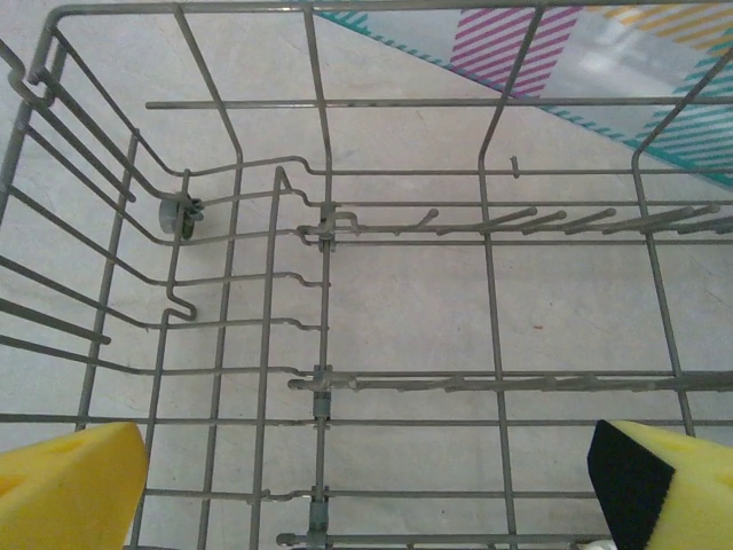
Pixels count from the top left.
closer: the spot at column 56, row 460 or the spot at column 699, row 268: spot at column 56, row 460
the spot at column 420, row 321 camera range (mm): 324
the spot at column 635, row 488 depth estimate (mm): 79
nearer the camera, the spot at column 558, row 33 or the spot at column 325, row 362: spot at column 325, row 362
the spot at column 179, row 274 depth (mm): 341
est. distance the spot at column 325, row 362 to the spot at column 635, row 488 (mm): 228
